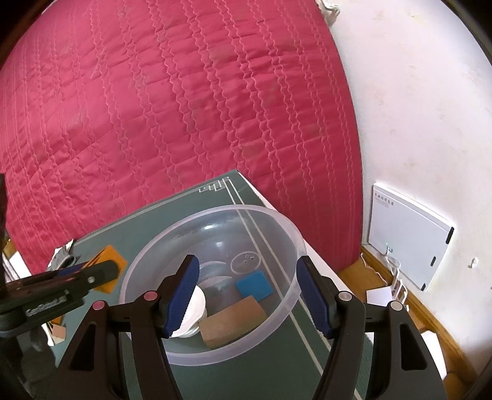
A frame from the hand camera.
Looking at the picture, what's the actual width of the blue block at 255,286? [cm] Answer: ~3.0 centimeters.
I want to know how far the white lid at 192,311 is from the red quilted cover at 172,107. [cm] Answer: ~48.7 centimeters.
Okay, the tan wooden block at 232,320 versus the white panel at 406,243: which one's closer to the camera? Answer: The tan wooden block.
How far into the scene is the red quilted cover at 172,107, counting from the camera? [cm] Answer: ~43.4 centimeters.
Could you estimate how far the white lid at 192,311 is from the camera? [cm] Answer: ~15.5 centimeters.
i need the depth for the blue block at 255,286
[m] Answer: ~0.176 meters.
